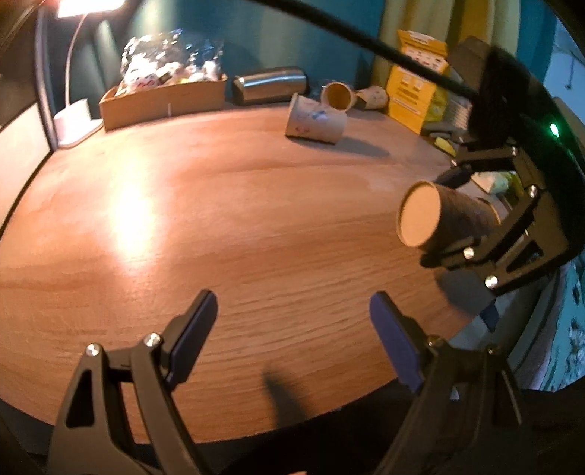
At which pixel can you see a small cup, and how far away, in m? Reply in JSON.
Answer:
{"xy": [339, 96], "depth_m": 0.442}

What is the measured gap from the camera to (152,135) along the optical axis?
291mm

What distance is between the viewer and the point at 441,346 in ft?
0.215

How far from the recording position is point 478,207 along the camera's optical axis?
0.143 m

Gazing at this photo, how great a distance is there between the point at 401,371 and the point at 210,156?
290mm

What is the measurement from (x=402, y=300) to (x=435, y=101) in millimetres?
521

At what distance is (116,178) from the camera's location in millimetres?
215

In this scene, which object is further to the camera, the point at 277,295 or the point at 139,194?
the point at 139,194

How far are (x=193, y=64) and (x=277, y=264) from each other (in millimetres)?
457

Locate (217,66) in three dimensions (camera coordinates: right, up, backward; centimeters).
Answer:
(-16.1, 36.9, -37.0)

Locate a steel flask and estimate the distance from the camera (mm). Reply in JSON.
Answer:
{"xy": [270, 85], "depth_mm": 399}

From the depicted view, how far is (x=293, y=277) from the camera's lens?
6.78 inches

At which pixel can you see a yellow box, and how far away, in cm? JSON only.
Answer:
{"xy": [416, 94], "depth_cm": 41.4}

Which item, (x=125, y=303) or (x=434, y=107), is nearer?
(x=125, y=303)

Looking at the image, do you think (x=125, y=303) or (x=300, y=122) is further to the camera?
(x=300, y=122)

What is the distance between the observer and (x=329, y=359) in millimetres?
135

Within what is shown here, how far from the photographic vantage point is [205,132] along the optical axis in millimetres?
311

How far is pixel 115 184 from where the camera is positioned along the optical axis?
0.682ft

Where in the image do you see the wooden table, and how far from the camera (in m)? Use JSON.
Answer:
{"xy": [226, 217], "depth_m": 0.201}

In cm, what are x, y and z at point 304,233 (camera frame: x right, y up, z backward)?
(1.0, 0.4, -20.3)

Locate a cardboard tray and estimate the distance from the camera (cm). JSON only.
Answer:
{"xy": [162, 99], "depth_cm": 31.4}

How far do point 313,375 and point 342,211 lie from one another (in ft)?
0.524
